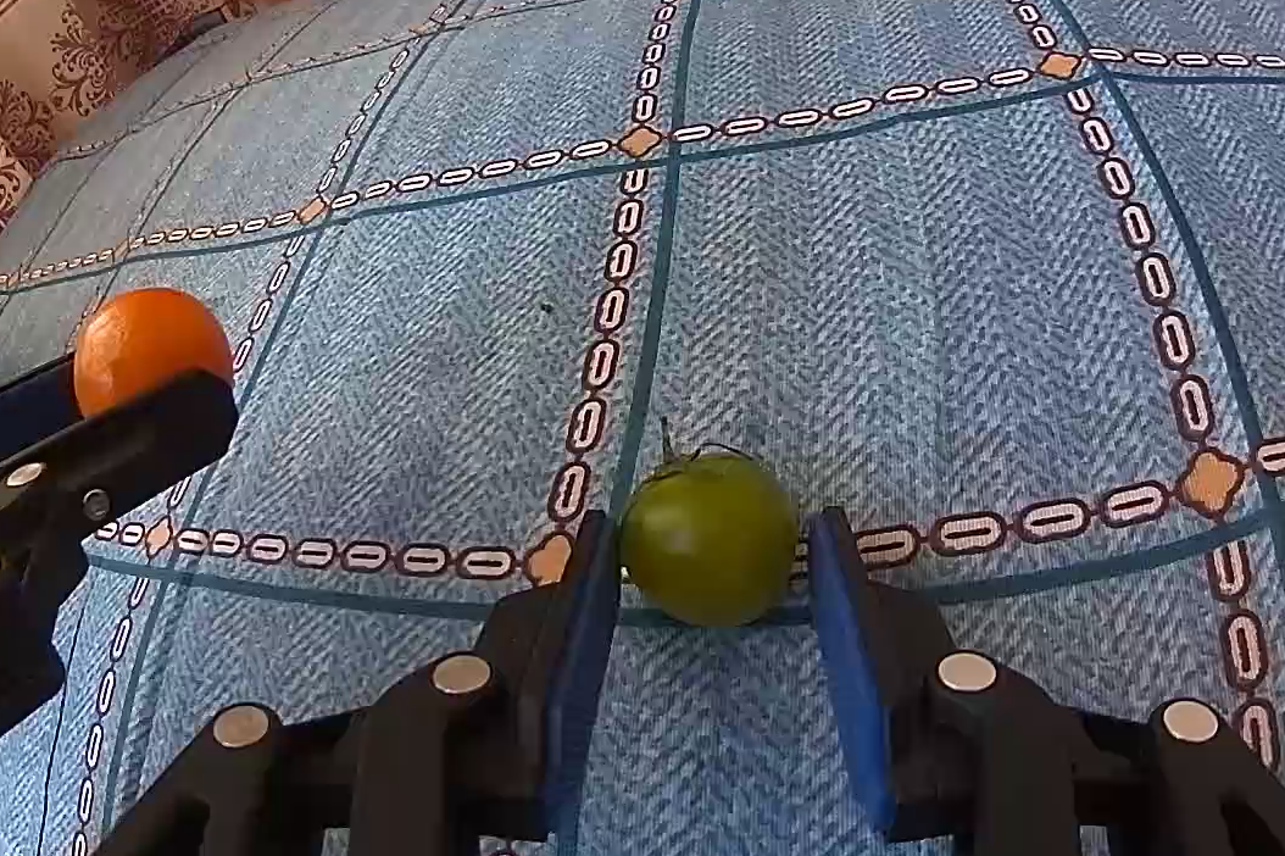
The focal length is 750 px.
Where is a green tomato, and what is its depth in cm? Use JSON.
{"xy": [710, 528], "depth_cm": 10.8}
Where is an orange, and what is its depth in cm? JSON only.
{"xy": [148, 335], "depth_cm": 11.7}
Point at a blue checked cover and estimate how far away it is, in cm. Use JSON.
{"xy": [1075, 226], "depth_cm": 16.1}
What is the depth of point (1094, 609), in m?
0.110
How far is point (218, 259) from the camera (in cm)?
24.3
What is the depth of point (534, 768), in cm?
6.5
